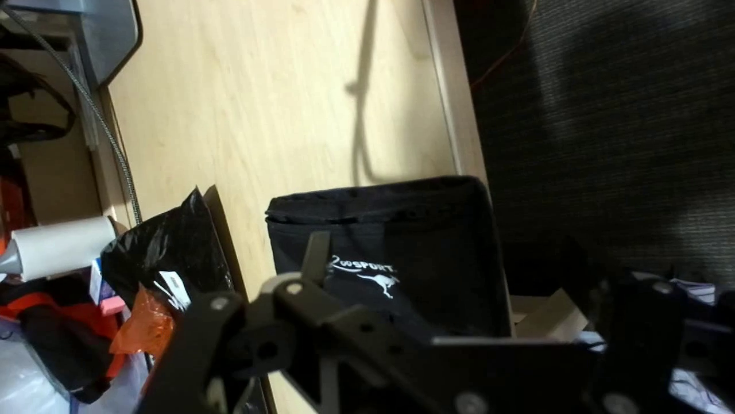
**which is nearer, the desk at (258, 98) or the black cloth at (425, 252)**
the black cloth

**Which of the two, pixel (352, 18) or pixel (135, 136), is further from the camera?**
pixel (135, 136)

**Between pixel (600, 111) and pixel (440, 134), which is nearer the lens?**
pixel (440, 134)

**Camera-wise, pixel (408, 304) or pixel (38, 374), which is closer?**
pixel (408, 304)

**Give me the depth of pixel (579, 102). Don't use digits.**
eight hundred seventy-one millimetres

